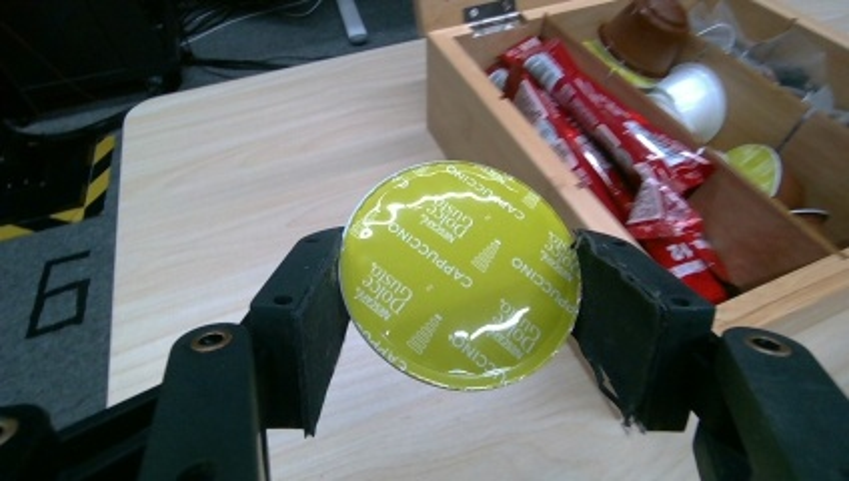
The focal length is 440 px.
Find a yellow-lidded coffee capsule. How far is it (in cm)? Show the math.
Location: (461, 273)
Edges: (341, 274), (579, 274)
Apparent size = 579 - 341 = 238 px
Real size ≈ 4.6 cm
Distance from the camera = focal length × real size / apparent size = 440 × 4.6 / 238 = 8.5 cm
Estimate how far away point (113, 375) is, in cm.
21.8
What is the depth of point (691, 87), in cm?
26.0
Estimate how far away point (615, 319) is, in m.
0.077
